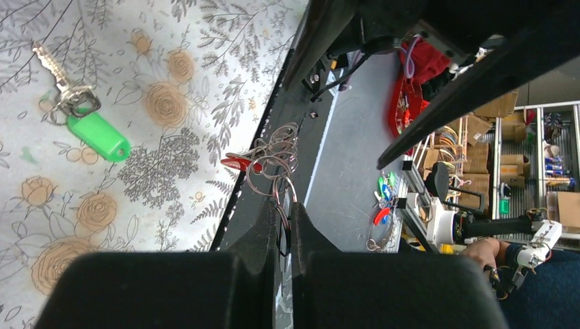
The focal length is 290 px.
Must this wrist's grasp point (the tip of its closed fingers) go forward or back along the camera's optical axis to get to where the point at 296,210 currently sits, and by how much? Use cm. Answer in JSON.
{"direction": "back", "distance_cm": 2.1}

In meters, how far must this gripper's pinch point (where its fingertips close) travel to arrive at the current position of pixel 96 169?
0.164

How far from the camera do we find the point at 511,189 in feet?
11.029

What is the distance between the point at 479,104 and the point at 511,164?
4.093 meters

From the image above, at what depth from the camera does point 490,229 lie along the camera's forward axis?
0.928 m

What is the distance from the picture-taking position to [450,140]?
11.013 ft

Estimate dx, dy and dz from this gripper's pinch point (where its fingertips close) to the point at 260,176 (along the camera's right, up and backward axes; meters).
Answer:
(-0.036, 0.008, -0.209)

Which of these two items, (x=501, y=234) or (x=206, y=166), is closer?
(x=206, y=166)

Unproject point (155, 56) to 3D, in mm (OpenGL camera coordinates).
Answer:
(-120, 98, -258)

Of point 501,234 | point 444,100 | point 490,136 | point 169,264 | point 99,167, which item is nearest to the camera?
point 169,264

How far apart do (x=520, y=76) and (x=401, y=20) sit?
0.075 meters

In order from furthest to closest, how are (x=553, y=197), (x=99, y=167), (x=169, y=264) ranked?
(x=553, y=197)
(x=99, y=167)
(x=169, y=264)

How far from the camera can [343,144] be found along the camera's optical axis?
20.74 inches

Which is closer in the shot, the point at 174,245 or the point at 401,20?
the point at 401,20

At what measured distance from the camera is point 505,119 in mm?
3680

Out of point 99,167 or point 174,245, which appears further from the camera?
point 174,245

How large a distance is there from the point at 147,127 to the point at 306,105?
243 mm

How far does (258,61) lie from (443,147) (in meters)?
3.422

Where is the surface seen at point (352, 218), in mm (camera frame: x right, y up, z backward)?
(116, -97, -561)

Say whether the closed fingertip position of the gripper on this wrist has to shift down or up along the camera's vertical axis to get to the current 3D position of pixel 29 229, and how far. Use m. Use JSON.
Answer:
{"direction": "down", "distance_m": 0.022}

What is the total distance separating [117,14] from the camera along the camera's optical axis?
23.4 cm

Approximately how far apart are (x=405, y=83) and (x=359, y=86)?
0.271 meters

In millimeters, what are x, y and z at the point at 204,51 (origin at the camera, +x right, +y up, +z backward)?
(-89, 119, -298)

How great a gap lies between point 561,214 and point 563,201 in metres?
0.136

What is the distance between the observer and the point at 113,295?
0.031 metres

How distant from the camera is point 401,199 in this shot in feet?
2.502

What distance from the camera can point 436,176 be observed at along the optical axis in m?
2.153
